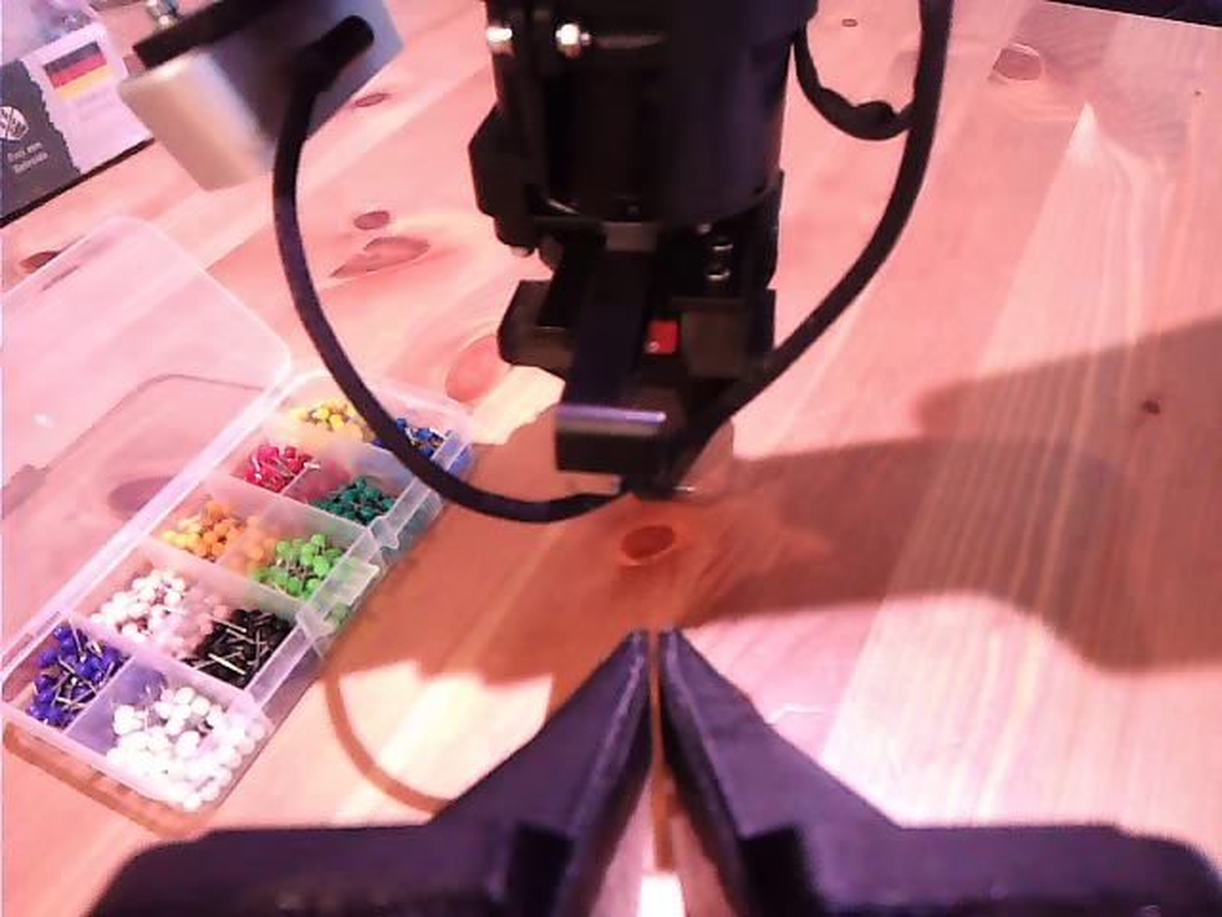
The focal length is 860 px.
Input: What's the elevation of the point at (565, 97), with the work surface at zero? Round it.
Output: 12 centimetres
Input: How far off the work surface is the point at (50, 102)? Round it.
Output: 4 centimetres
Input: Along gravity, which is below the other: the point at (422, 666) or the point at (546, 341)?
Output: the point at (422, 666)
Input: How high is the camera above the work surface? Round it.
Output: 20 centimetres
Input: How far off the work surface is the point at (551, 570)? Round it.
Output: 0 centimetres
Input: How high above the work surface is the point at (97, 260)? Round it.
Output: 5 centimetres
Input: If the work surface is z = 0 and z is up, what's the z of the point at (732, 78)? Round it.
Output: 13 centimetres
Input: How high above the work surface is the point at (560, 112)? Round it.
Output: 12 centimetres
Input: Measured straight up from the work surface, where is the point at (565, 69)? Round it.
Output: 13 centimetres
